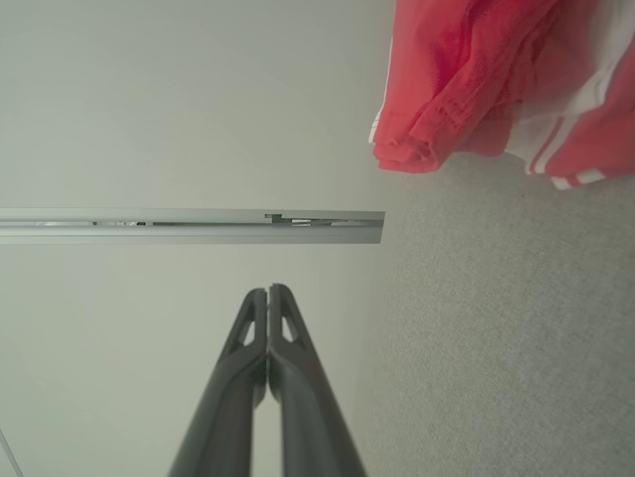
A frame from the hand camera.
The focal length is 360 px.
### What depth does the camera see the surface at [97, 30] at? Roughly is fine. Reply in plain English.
The depth of the surface at [97, 30] is 0.57 m.

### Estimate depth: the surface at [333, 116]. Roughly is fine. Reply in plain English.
The photo places the surface at [333, 116] at a depth of 0.67 m.

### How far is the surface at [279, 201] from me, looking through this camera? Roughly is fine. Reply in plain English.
The surface at [279, 201] is at a depth of 0.71 m.

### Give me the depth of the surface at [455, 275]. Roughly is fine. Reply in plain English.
The distance between the camera and the surface at [455, 275] comes out to 0.27 m.

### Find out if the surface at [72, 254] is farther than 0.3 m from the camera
Yes

